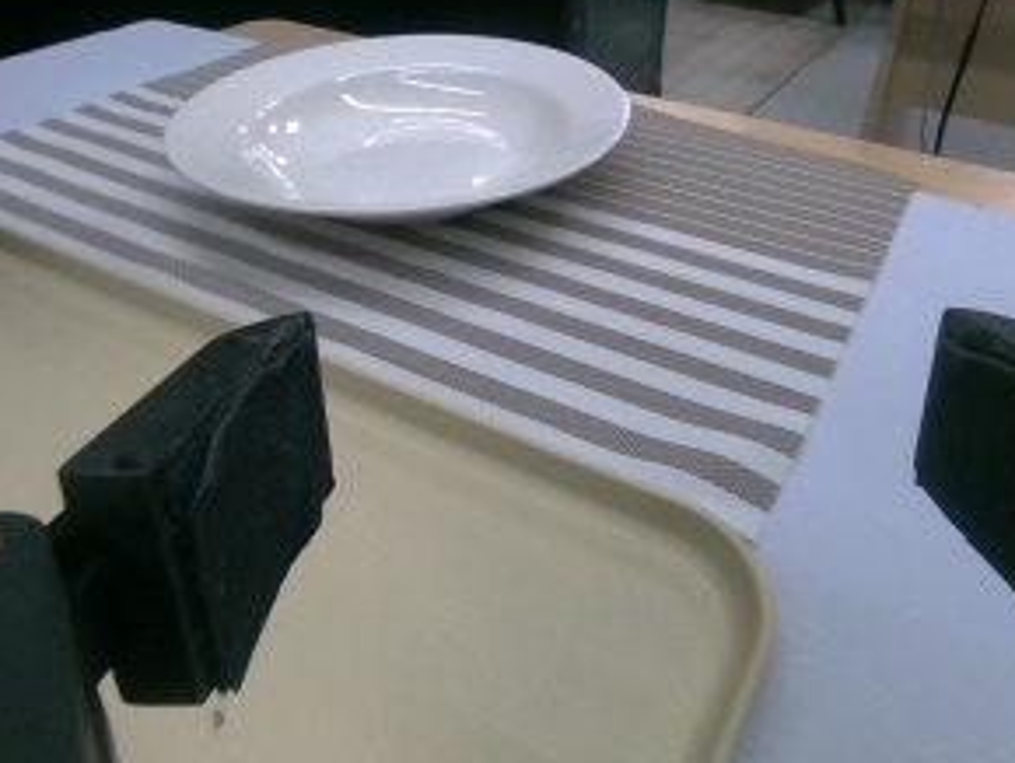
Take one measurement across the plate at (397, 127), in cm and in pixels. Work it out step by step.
True span ≈ 20.5 cm
Edge pixels: (169, 129), (624, 129)
Span in the image = 624 - 169 = 455 px
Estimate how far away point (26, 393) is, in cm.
25.0
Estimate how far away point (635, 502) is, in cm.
20.9
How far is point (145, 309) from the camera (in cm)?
28.0
